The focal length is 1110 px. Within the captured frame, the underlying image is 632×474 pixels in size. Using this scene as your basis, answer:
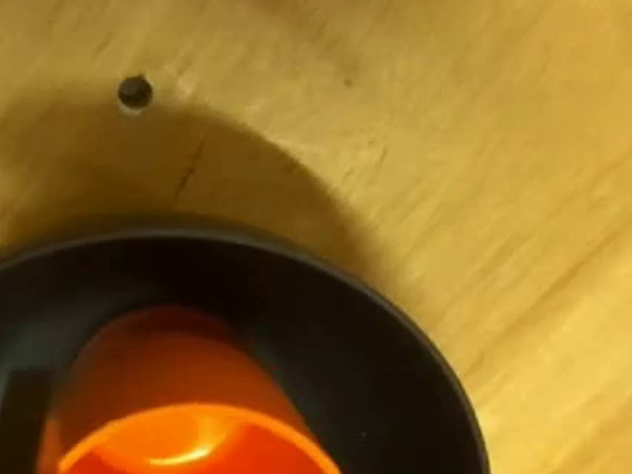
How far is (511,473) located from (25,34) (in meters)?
0.203

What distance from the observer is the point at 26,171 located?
29.5cm

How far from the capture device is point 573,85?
320 millimetres

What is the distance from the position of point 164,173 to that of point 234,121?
0.024 metres

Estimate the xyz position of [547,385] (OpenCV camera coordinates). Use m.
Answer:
(0.070, 0.046, 0.353)

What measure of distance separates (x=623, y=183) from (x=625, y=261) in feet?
0.079

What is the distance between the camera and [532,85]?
0.317 m

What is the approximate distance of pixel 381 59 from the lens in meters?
0.306

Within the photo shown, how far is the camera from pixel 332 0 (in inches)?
11.71

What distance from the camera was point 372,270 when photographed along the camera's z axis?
327mm

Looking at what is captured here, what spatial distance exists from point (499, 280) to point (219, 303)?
86 millimetres

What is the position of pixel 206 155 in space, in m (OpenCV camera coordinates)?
(-0.030, -0.022, 0.304)

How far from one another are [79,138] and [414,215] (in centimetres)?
9.7

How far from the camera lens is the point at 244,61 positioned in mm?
298

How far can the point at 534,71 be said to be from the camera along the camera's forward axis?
1.037 ft

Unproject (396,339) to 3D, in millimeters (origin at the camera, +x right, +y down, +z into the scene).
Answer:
(20, 26, 285)

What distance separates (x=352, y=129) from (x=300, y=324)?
56 mm

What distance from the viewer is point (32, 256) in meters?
0.269
